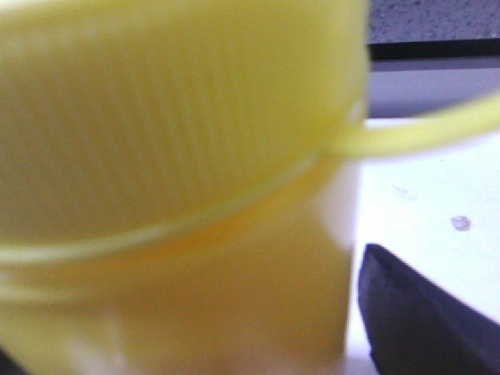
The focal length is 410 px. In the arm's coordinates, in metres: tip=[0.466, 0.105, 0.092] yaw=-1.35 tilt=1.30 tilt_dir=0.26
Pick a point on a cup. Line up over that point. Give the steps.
Cup: pixel (162, 130)
Where the gripper would land: (259, 365)
Gap right in the image ≈ -0.028 m
Gap up in the image ≈ 0.064 m
Image right, in the arm's axes = (cos(yaw), sin(yaw)) = (cos(-1.35), sin(-1.35)) = (0.219, -0.976)
Image up, in the arm's axes = (-sin(yaw), cos(yaw)) = (0.976, 0.219)
Move = gap right × image right + gap up × image up = -0.028 × (0.219, -0.976) + 0.064 × (0.976, 0.219) = (0.056, 0.041) m
Target = tip + move = (0.466, 0.105) + (0.056, 0.041) = (0.522, 0.146) m
Distance to move = √(0.056² + 0.041²) = 0.069 m
Lined up already (within 0.02 m)? 0.069 ≥ 0.02, so no
